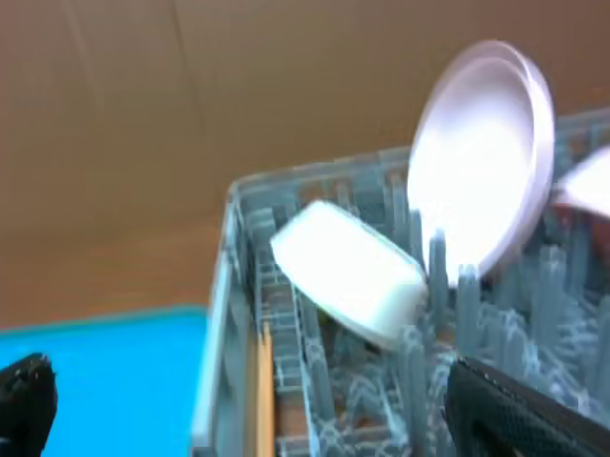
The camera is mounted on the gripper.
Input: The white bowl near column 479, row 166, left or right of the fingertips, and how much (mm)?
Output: right by 194 mm
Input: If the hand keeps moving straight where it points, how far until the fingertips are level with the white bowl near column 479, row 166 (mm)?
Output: 268 mm
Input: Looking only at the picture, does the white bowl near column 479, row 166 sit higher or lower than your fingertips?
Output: higher
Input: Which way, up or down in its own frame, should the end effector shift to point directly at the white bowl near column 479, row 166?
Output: down
